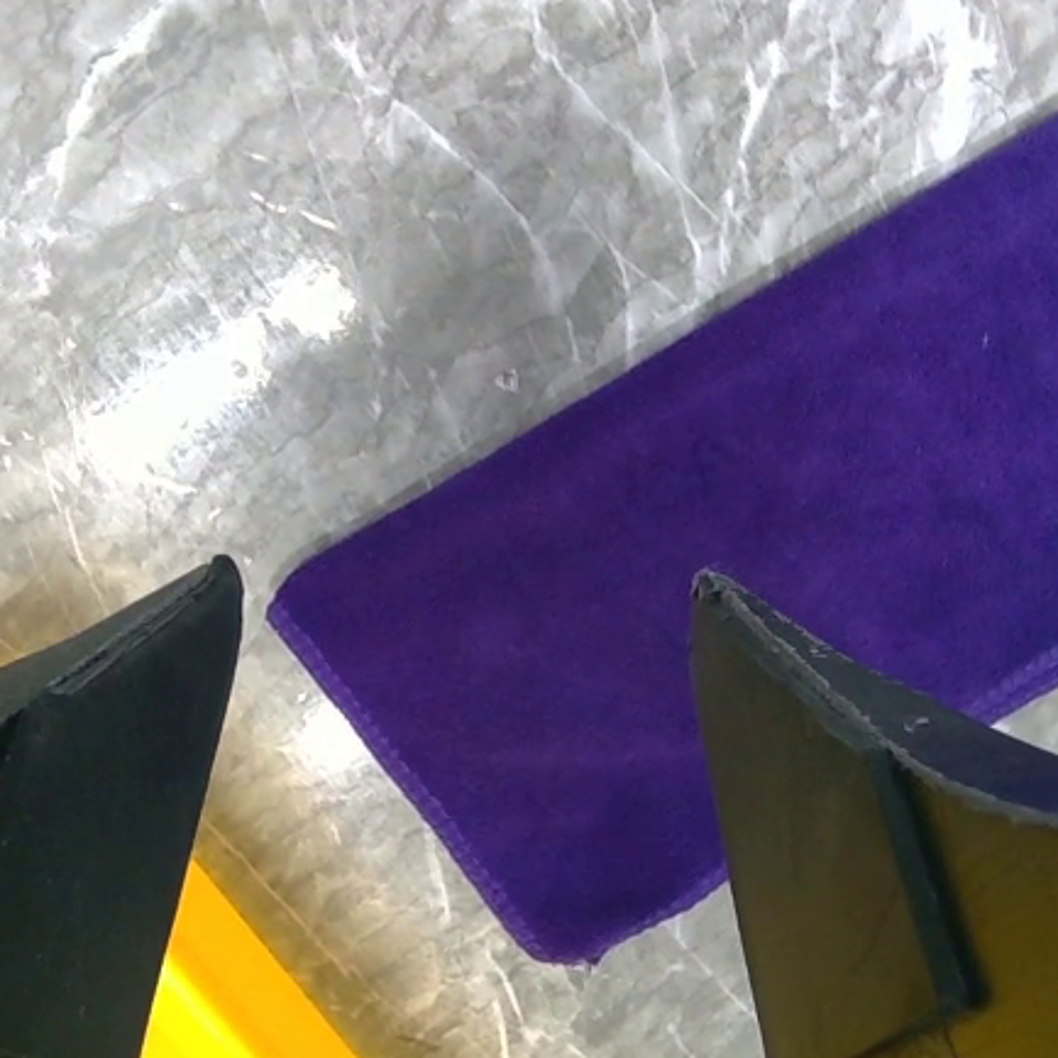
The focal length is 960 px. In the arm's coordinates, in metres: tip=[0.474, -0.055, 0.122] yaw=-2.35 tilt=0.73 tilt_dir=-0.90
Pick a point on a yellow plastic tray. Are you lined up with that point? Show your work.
Yellow plastic tray: pixel (228, 1005)
Spot straight below the gripper: (438, 486)
Error right in the picture ~ -0.049 m
Error up in the picture ~ -0.109 m
Picture right, in the arm's axes = (cos(yaw), sin(yaw)) = (cos(-2.35), sin(-2.35)) = (-0.703, -0.711)
Picture up, in the arm's axes = (-sin(yaw), cos(yaw)) = (0.711, -0.703)
Move = error right * picture right + error up * picture up = -0.049 * (-0.703, -0.711) + (-0.109) * (0.711, -0.703) = (-0.043, 0.111) m
Goal = tip + move = (0.474, -0.055) + (-0.043, 0.111) = (0.431, 0.056) m
Length of the move = sqrt((-0.043)**2 + 0.111**2) = 0.119 m
Lined up (within 0.02 m)? 0.119 >= 0.02, so no
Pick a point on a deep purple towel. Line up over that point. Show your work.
Deep purple towel: pixel (983, 443)
Spot straight below the gripper: (438, 486)
Error right in the picture ~ 0.151 m
Error up in the picture ~ 0.011 m
Picture right, in the arm's axes = (cos(yaw), sin(yaw)) = (cos(-2.35), sin(-2.35)) = (-0.703, -0.711)
Picture up, in the arm's axes = (-sin(yaw), cos(yaw)) = (0.711, -0.703)
Move = error right * picture right + error up * picture up = 0.151 * (-0.703, -0.711) + 0.011 * (0.711, -0.703) = (-0.098, -0.115) m
Goal = tip + move = (0.474, -0.055) + (-0.098, -0.115) = (0.376, -0.170) m
Length of the move = sqrt((-0.098)**2 + (-0.115)**2) = 0.151 m
Lined up before moving (within 0.02 m)? 0.151 >= 0.02, so no
